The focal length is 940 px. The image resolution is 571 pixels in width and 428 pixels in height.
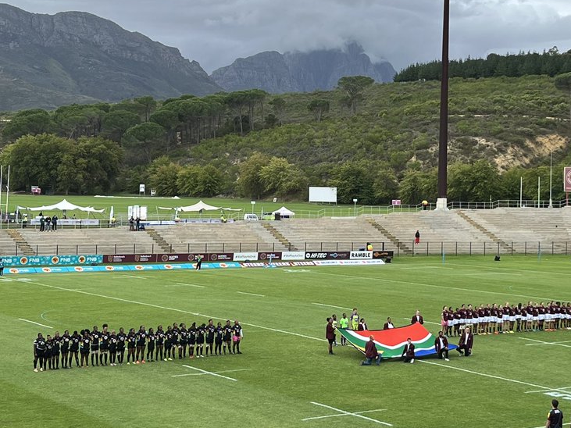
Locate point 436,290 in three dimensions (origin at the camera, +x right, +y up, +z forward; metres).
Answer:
(9.47, -4.84, 58.55)

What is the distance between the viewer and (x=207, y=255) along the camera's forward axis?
7840cm

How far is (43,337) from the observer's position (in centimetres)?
3443

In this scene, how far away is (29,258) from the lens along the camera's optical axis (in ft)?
240

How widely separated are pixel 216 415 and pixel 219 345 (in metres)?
9.83

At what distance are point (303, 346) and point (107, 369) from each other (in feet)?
27.0

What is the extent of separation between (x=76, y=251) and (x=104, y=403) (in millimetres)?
50723

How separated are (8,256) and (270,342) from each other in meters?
42.0

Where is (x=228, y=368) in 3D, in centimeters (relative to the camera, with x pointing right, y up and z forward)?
(-201, -547, 3354)

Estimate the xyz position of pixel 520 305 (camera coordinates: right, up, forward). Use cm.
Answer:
(1118, -438, 4409)

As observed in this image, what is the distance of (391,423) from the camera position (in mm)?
25473

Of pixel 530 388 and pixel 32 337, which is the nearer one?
pixel 530 388

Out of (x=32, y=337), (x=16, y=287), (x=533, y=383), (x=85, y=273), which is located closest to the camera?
(x=533, y=383)

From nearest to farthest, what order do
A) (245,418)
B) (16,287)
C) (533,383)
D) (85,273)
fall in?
(245,418)
(533,383)
(16,287)
(85,273)

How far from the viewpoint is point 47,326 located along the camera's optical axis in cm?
4290

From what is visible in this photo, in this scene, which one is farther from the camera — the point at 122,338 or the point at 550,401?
the point at 122,338

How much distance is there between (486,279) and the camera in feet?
217

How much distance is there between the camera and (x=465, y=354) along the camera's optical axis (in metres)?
36.5

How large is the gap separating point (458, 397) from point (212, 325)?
12723 millimetres

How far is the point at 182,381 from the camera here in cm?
3145

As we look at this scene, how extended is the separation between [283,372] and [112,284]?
103 ft

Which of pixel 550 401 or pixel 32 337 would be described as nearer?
pixel 550 401

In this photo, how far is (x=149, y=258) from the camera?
77.2 m
